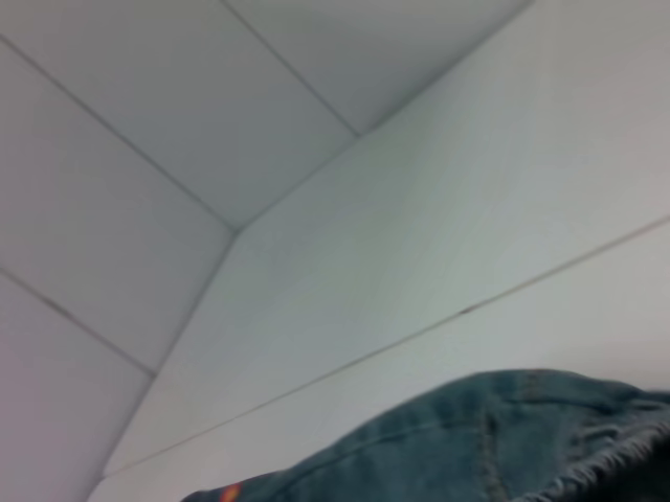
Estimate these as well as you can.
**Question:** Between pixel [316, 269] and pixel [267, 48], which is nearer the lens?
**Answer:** pixel [316, 269]

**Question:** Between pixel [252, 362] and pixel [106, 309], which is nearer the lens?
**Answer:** pixel [252, 362]

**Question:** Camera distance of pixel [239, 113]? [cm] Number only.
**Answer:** 111.1

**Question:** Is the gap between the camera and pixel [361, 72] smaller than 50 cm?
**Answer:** No

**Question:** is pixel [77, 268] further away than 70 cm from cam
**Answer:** Yes

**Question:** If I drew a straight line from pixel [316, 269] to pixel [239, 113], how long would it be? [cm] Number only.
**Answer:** 41.1

